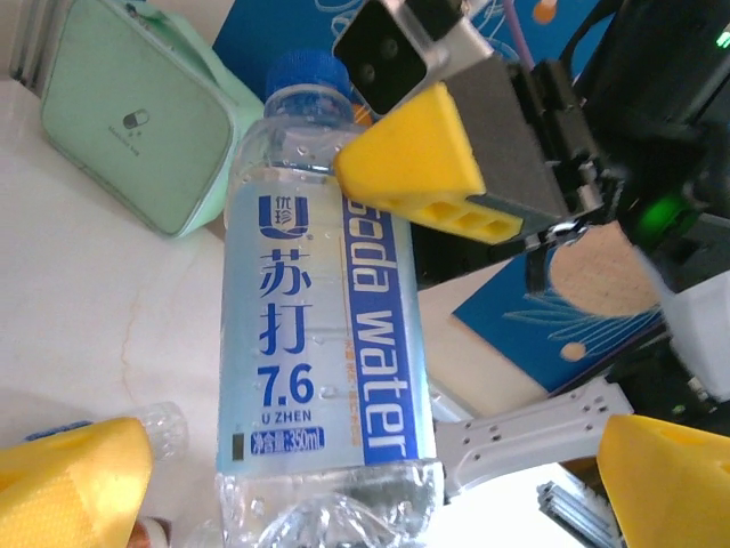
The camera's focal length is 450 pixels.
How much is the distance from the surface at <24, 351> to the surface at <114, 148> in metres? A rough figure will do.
0.29 m
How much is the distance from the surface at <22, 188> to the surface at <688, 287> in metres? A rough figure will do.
0.69 m
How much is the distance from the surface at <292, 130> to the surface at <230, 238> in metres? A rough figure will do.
0.04 m
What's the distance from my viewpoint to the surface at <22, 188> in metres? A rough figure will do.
0.55 m
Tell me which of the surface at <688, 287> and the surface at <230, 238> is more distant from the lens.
The surface at <688, 287>
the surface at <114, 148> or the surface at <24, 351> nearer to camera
The surface at <24, 351>
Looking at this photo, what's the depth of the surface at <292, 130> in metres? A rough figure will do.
0.13 m
